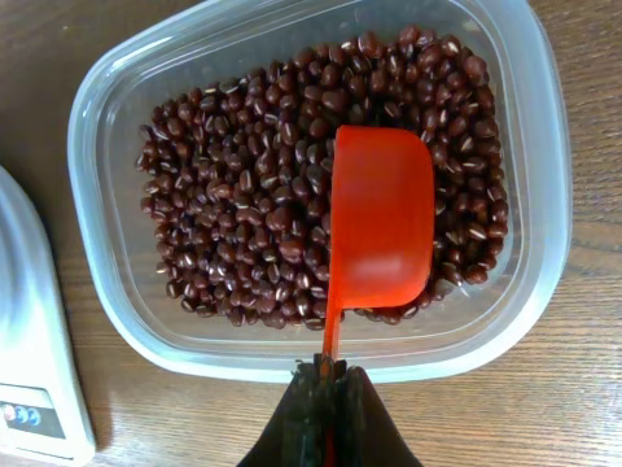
Please report the distance between the lens and point 563,279.
16.0 cm
Under 7 cm from the camera, point 515,56? True or false?
false
Depth reading at point 18,328?
27.6 cm
Could you estimate how far point 507,389 is from the camera?
17.5 cm
